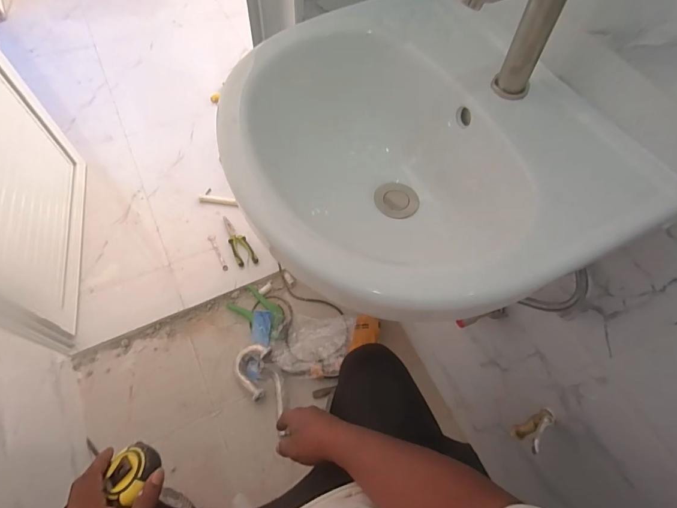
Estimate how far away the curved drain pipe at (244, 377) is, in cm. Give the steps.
Edges: (261, 345), (253, 401)
Physical span across the view: about 15.1 cm
Span in pixels = sqrt((261 - 253)^2 + (401 - 345)^2) = 57 px
Focal length: about 380 px
Distance = focal length * physical span / span in pixels = 380 * 15.1 / 57 = 100.7 cm
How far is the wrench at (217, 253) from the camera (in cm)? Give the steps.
Edges: (210, 235), (227, 271)
Physical span across the view: about 12.1 cm
Span in pixels = sqrt((227 - 210)^2 + (271 - 235)^2) = 40 px
Distance = focal length * physical span / span in pixels = 380 * 12.1 / 40 = 115.0 cm
